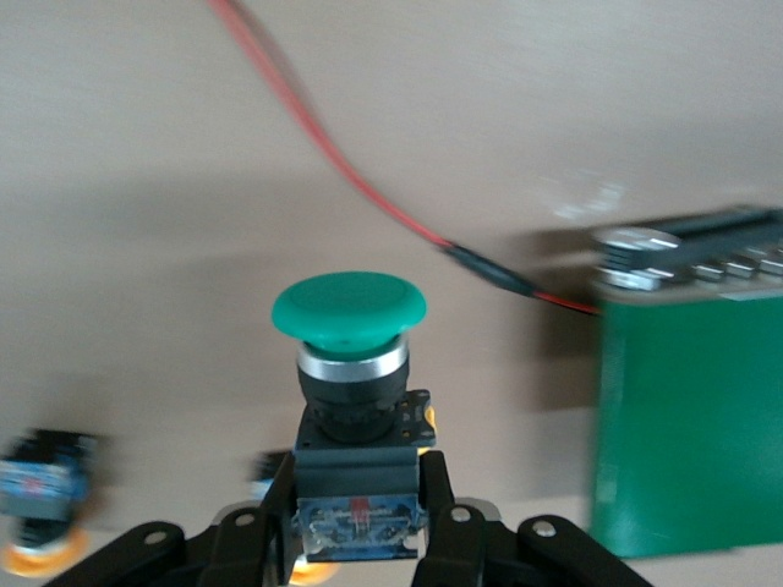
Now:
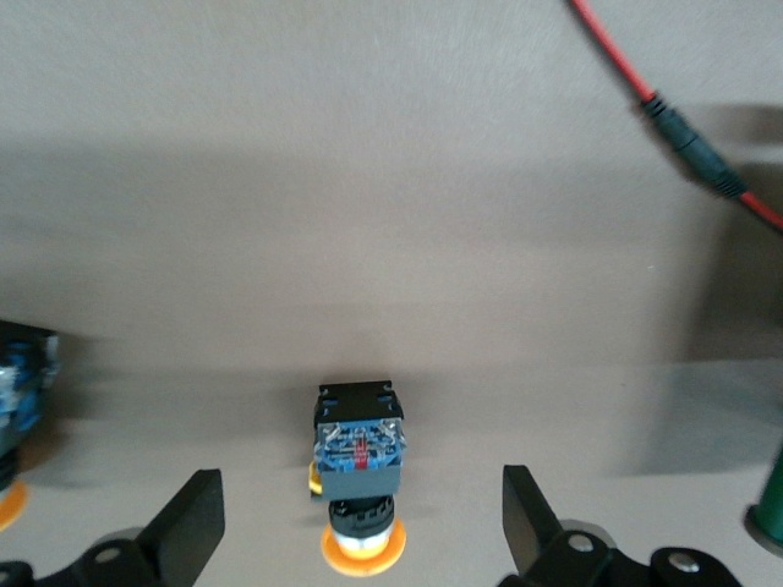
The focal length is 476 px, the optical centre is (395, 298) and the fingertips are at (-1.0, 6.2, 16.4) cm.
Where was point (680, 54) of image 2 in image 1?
[466, 209]
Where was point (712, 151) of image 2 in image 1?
[503, 269]
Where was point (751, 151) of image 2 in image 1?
[547, 260]
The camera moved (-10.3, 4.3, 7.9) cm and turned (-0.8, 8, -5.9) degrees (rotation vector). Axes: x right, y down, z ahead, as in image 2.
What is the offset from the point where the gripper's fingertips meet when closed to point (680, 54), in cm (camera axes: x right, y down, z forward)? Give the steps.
Match in image 1: (466, 209)
Lens distortion: small
With the camera's turn undone = (466, 209) rotated by (0.8, -8, 5.9) degrees = (408, 208)
Disparity in x = 408 − 680 = -272 px
Pixels from centre = 408 − 395 = 13 px
Depth = (focal length × move right − pixels from centre × move ahead) ÷ disparity = (476 × (-10.3) − 13 × 7.9) ÷ (-272) = (-4902.8 − 102.7) ÷ (-272) = -5005.5 ÷ (-272) = 18.4 cm
Right of the camera ≈ 11.2 cm
Down from the camera ≈ -9.6 cm
Offset = (right, down, depth) − fingertips = (11.2, -9.6, 18.4) − (-1.0, 6.2, 16.4) = (12.2, -15.8, 2.0) cm
Between the fingers? no
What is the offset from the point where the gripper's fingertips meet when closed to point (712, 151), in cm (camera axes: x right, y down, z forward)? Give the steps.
Match in image 1: (503, 269)
Lens distortion: small
With the camera's turn undone = (503, 269) rotated by (0.8, -8, 5.9) degrees = (438, 271)
Disparity in x = 438 − 712 = -274 px
Pixels from centre = 438 − 395 = 43 px
Depth = (focal length × move right − pixels from centre × move ahead) ÷ disparity = (476 × (-10.3) − 43 × 7.9) ÷ (-274) = (-4902.8 − 339.7) ÷ (-274) = -5242.5 ÷ (-274) = 19.1 cm
Right of the camera ≈ 12.9 cm
Down from the camera ≈ -6.0 cm
Offset = (right, down, depth) − fingertips = (12.9, -6.0, 19.1) − (-1.0, 6.2, 16.4) = (13.9, -12.2, 2.7) cm
Between the fingers? no
